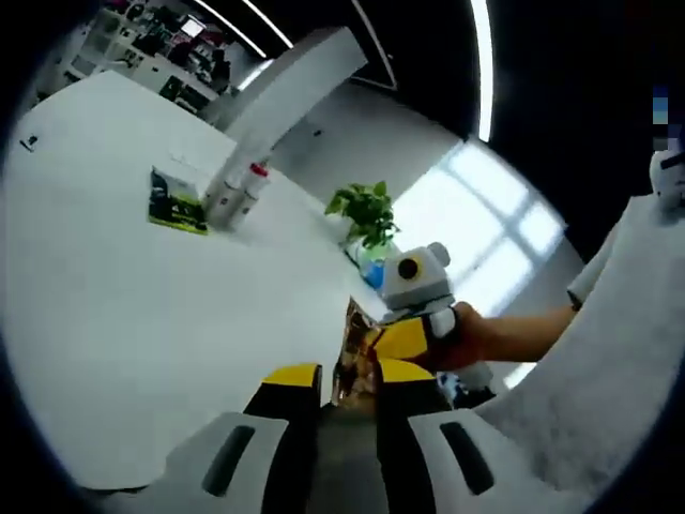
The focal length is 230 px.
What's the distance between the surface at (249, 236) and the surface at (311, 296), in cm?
18.9
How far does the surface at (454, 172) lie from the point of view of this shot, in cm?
237.6
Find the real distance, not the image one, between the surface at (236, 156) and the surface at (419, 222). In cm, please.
234.2
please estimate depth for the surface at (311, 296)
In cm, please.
49.3
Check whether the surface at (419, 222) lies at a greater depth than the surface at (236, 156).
Yes
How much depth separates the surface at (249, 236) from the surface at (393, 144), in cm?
223.6
